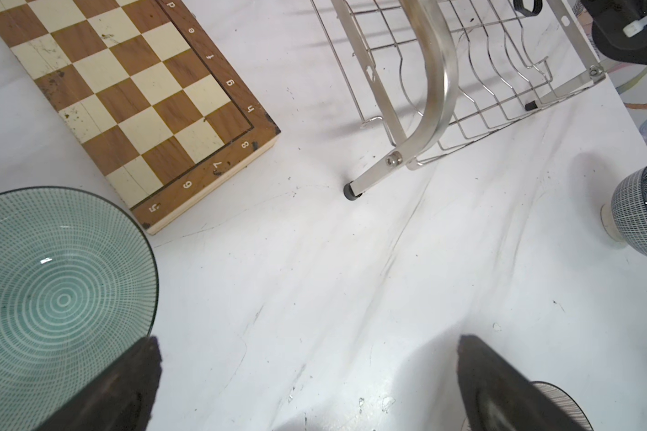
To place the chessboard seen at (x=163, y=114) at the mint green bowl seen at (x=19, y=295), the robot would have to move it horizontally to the left in the image.
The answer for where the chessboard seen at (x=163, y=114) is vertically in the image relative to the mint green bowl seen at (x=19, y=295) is up.
